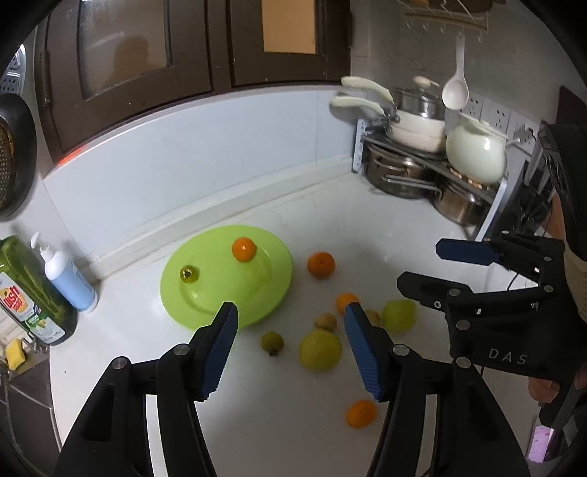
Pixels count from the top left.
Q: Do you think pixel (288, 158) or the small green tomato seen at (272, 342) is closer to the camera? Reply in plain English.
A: Between pixel (288, 158) and the small green tomato seen at (272, 342), the one more in the foreground is the small green tomato seen at (272, 342).
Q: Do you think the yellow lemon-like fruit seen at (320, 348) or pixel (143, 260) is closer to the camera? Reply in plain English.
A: Between the yellow lemon-like fruit seen at (320, 348) and pixel (143, 260), the one more in the foreground is the yellow lemon-like fruit seen at (320, 348).
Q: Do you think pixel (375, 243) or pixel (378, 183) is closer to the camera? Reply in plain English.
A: Between pixel (375, 243) and pixel (378, 183), the one more in the foreground is pixel (375, 243).
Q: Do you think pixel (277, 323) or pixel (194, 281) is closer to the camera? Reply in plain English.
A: Between pixel (277, 323) and pixel (194, 281), the one more in the foreground is pixel (277, 323).
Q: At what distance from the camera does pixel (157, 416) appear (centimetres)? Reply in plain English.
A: From where the picture was taken, pixel (157, 416) is about 19 centimeters away.
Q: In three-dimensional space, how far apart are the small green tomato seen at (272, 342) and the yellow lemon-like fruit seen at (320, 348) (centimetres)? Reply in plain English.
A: A string stretched from the small green tomato seen at (272, 342) to the yellow lemon-like fruit seen at (320, 348) would measure 6 centimeters.
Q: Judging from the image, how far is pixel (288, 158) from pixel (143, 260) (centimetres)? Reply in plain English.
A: The vector from pixel (288, 158) to pixel (143, 260) has a length of 39 centimeters.
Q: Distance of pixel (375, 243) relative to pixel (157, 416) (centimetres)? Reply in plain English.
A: The real-world distance between pixel (157, 416) and pixel (375, 243) is approximately 46 centimeters.
